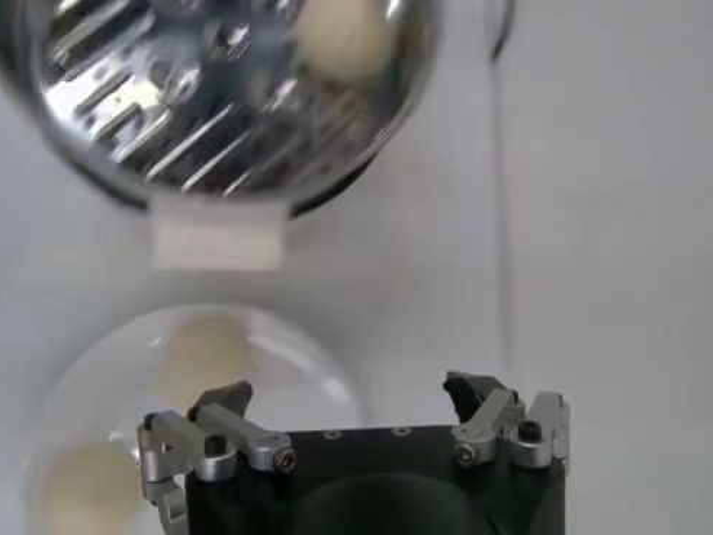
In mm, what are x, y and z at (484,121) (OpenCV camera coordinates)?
(158, -181, 610)

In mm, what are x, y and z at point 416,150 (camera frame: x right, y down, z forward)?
(70, -139, 577)

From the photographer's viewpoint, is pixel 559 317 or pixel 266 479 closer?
pixel 266 479

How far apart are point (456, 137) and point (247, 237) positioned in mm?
371

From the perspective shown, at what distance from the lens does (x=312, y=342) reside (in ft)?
1.64

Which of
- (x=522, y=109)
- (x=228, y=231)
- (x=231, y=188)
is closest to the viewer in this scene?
(x=228, y=231)

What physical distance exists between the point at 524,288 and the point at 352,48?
0.37 meters

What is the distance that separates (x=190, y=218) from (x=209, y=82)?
0.13 metres

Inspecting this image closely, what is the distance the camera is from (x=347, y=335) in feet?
1.70

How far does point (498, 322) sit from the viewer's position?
57.7 centimetres

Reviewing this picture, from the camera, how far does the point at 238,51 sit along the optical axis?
36.7 cm

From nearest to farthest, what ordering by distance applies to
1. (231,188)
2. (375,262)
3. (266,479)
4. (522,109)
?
(266,479) → (231,188) → (375,262) → (522,109)

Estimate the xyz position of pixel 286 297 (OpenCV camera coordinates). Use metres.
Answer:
(-0.074, 0.032, 0.503)

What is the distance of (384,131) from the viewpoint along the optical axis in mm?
335

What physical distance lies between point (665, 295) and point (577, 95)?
29.1 cm

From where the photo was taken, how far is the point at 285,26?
1.232 ft

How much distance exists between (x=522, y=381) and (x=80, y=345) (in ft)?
1.58

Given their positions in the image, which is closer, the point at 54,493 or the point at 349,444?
the point at 349,444

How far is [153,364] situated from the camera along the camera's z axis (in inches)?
17.56

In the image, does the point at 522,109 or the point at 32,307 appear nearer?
the point at 32,307

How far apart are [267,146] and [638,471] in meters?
0.59

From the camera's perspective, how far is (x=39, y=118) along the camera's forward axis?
0.919 feet

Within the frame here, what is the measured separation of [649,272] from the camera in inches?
25.82
